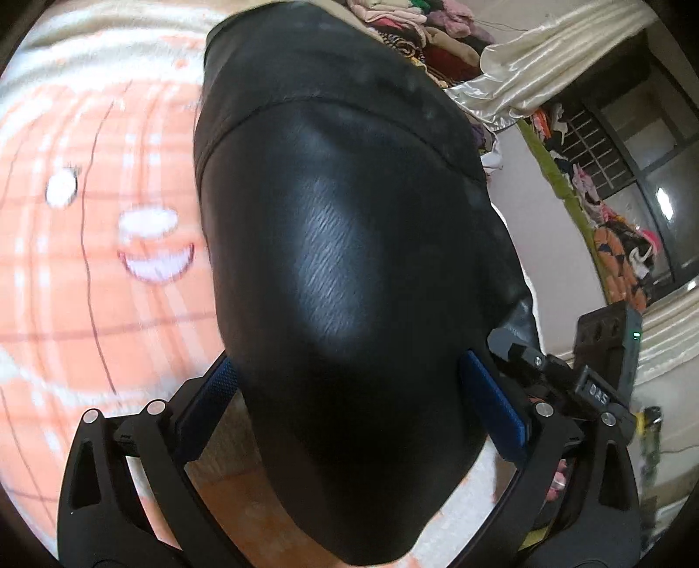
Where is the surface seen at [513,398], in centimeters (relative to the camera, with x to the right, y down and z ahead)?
(5.4, 3.9, 7.0)

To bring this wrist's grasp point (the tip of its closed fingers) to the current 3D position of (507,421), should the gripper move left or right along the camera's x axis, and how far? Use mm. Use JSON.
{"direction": "right", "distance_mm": 50}

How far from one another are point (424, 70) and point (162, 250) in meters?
1.620

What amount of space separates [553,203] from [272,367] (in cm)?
174.6

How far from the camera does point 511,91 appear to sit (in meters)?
1.122

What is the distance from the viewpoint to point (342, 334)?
74 mm

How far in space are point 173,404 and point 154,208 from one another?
10.2 cm

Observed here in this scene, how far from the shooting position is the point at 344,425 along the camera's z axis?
0.076 metres

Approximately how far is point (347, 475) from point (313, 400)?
3.2 cm

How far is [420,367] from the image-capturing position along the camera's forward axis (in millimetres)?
87

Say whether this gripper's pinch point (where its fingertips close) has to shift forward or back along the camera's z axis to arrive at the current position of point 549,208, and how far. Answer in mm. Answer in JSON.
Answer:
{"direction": "forward", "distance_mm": 1113}

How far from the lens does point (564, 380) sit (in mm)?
116

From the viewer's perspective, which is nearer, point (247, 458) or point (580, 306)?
point (247, 458)

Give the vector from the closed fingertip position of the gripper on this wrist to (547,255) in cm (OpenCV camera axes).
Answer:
(116.5, -17.6, 114.2)

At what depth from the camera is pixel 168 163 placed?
124mm

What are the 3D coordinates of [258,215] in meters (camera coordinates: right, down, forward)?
(-0.028, -0.020, 0.078)

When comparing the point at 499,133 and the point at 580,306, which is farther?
the point at 499,133

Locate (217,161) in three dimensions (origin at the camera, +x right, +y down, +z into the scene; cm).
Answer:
(-5.1, -4.6, 8.8)

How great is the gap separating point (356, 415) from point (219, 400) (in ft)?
0.166

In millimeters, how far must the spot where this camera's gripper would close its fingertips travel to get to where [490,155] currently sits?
1531

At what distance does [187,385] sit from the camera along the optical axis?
7.6 centimetres

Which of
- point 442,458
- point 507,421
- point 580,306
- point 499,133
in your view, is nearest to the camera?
point 507,421

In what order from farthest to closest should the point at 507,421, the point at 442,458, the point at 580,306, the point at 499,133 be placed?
the point at 499,133 → the point at 580,306 → the point at 442,458 → the point at 507,421

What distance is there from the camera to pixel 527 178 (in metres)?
1.333

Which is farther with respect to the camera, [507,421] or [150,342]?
[150,342]

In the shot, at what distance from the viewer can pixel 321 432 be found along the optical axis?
0.077m

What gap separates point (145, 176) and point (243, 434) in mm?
145
